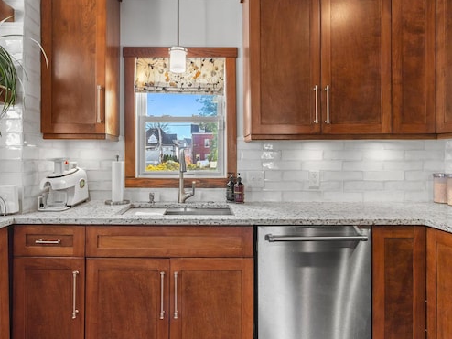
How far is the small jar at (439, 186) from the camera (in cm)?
278.8
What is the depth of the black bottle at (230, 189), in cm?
285.9
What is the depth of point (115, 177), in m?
2.754
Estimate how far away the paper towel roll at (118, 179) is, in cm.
275.2
